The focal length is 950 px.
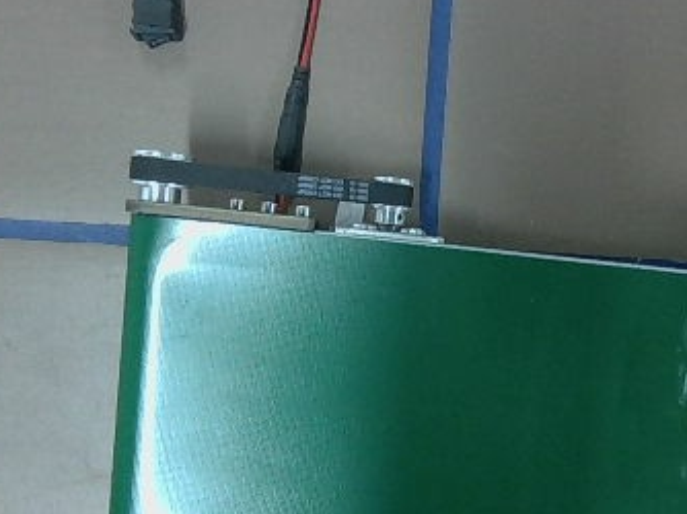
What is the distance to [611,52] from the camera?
48.9 cm

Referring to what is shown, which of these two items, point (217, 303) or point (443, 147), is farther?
point (443, 147)

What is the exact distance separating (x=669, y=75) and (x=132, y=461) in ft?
1.071

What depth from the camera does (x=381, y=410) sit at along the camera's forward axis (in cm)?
42.2

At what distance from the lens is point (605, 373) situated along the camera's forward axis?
0.416m

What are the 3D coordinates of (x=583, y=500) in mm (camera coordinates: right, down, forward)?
(108, 110, 419)

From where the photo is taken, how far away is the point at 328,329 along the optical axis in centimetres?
42.2

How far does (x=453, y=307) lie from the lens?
0.419 meters

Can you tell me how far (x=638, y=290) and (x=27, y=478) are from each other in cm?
33.3

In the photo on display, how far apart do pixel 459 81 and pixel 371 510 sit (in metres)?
0.222

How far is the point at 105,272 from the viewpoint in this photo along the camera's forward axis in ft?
1.667

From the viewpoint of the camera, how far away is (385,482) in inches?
16.65

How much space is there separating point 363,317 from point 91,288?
166 millimetres

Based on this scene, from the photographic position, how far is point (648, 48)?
0.488 metres

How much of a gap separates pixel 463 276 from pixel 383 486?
0.332ft

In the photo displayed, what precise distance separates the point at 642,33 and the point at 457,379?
209 millimetres

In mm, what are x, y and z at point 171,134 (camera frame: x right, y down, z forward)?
(-88, -63, 503)

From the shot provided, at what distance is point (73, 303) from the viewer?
1.673 ft

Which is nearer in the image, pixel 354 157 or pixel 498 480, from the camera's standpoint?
pixel 498 480

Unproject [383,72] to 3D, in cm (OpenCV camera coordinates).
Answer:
(2.1, -9.4, 49.6)

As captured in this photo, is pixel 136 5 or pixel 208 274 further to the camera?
pixel 136 5
